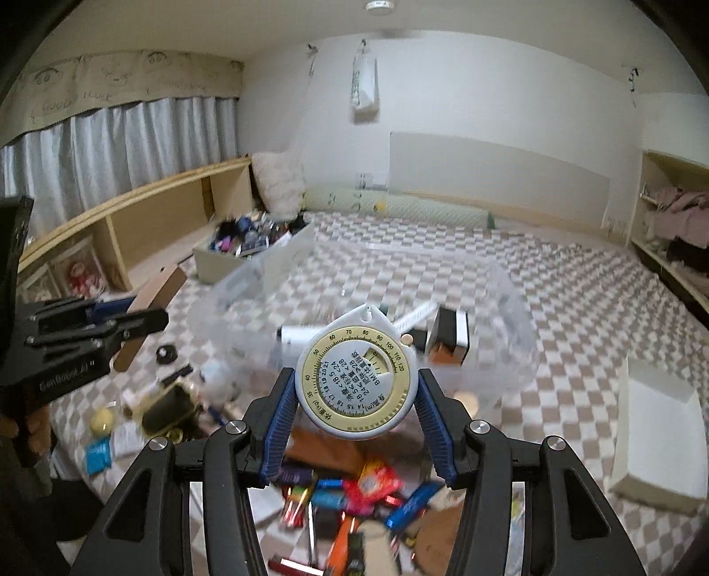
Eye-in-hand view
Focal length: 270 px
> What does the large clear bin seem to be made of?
Clear plastic
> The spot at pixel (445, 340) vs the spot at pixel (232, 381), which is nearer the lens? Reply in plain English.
The spot at pixel (445, 340) is closer to the camera.
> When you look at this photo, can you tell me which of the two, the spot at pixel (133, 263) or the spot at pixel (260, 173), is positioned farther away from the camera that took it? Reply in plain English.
The more distant is the spot at pixel (260, 173).
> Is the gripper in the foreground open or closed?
Partly open, closed around an object
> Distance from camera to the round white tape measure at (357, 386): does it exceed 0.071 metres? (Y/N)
Y
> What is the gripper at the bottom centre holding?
A round white and yellow dial with printed text, like a tape measure
